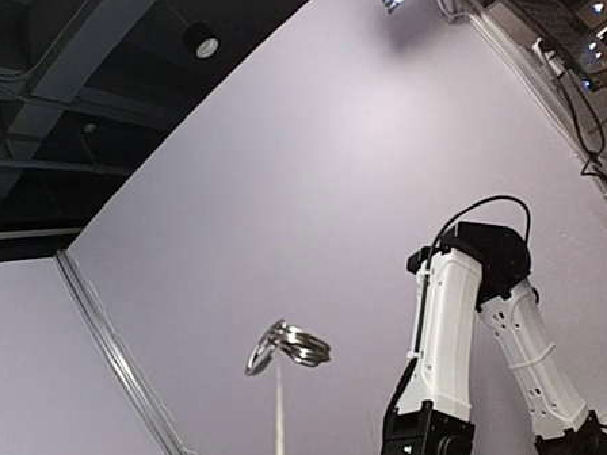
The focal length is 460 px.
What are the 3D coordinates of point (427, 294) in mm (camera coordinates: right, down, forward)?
(129, 68, 459)

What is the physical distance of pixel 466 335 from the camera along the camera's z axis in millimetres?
423

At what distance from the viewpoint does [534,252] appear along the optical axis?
684 mm

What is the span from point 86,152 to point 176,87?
935mm

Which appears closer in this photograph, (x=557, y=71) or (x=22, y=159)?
(x=557, y=71)

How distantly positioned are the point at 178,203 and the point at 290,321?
336mm

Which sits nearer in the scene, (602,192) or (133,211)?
(602,192)

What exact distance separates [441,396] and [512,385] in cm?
38.0

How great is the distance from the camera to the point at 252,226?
2.823 feet

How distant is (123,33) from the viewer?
2.252m

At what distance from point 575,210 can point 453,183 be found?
0.693 feet

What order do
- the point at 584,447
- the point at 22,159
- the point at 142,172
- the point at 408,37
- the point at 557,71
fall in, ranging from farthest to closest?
the point at 22,159
the point at 142,172
the point at 408,37
the point at 557,71
the point at 584,447

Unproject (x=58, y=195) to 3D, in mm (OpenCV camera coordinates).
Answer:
(-2025, -301, 3422)

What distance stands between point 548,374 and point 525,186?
13.17 inches

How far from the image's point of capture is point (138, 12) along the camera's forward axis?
7.146 feet

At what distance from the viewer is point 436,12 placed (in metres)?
0.724

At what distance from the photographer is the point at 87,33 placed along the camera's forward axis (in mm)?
2089

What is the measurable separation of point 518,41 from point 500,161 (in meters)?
0.207

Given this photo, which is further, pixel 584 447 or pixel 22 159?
pixel 22 159

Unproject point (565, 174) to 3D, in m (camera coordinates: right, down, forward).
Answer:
(0.427, -0.095, 0.661)

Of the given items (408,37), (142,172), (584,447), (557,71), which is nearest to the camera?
(584,447)

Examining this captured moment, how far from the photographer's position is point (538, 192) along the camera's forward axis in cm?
67.9

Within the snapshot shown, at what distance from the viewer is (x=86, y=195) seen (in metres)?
3.680
